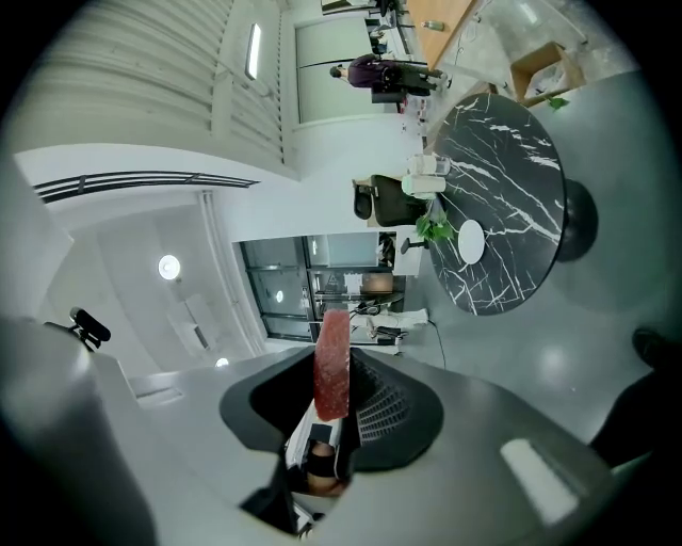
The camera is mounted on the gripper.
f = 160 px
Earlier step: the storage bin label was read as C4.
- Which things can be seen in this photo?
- A round marble-patterned table with a white disc and a green plant, a black chair, a wooden desk, a cardboard box, ceiling lights and a standing person are in view.
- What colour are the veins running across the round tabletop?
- White
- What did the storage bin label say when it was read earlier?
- The storage bin label said C4.
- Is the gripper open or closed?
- Mostly closed, around a reddish object
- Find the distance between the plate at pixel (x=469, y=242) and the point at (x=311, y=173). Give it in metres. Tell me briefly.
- About 3.24 meters, straight-line.
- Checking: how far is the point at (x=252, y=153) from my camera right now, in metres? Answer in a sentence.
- The point at (x=252, y=153) sits about 1.56 meters away.
